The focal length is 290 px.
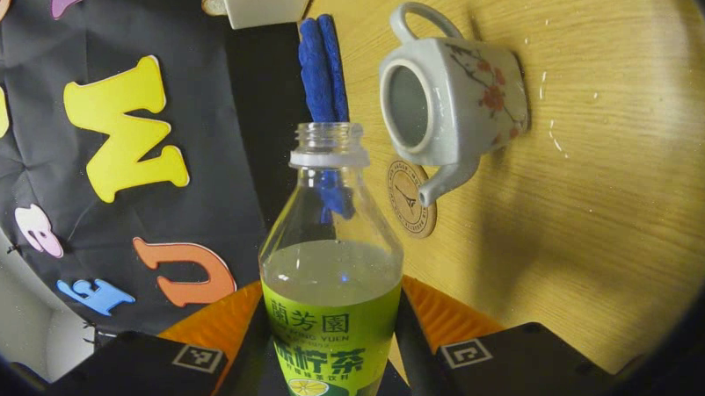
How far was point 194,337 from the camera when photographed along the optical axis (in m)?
0.08

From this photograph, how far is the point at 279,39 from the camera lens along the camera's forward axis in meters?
0.50

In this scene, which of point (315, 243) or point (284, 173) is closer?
point (315, 243)

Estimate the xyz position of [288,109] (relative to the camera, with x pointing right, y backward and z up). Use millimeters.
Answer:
(-136, -561, 214)

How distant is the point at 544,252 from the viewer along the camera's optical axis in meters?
0.13

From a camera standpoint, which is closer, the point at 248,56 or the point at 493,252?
the point at 493,252

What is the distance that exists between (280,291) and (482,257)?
0.511 feet

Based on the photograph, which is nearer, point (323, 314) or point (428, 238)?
point (323, 314)

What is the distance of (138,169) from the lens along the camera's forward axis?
0.50 m

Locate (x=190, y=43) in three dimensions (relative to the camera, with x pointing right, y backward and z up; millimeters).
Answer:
(-342, -436, 364)

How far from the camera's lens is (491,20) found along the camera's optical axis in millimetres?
107

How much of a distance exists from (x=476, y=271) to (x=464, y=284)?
0.03m

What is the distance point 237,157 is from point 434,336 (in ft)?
1.87

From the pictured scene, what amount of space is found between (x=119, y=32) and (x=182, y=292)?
2.601 feet

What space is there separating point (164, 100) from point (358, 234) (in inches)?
23.34

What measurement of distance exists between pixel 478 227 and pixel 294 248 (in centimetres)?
14.5

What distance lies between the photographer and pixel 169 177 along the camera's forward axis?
0.53 meters

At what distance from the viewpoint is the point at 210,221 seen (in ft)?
1.96

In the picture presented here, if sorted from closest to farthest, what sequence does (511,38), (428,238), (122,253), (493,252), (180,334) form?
(180,334) → (511,38) → (493,252) → (428,238) → (122,253)

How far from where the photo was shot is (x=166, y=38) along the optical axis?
0.41 m

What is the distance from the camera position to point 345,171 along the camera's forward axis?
0.10 m

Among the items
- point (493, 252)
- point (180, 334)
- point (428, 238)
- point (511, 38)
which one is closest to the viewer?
point (180, 334)

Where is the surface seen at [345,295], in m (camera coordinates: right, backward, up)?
(-0.002, -0.095, -0.040)
